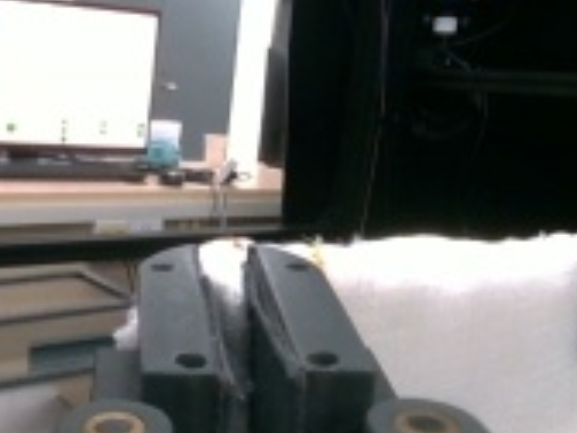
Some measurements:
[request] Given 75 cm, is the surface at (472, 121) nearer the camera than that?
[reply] no
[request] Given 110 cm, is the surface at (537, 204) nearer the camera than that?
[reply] no
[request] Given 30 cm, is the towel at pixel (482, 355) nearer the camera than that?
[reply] yes
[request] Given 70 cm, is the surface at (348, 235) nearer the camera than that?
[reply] no
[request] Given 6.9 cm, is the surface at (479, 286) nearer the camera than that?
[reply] no
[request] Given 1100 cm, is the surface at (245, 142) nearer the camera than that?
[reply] yes
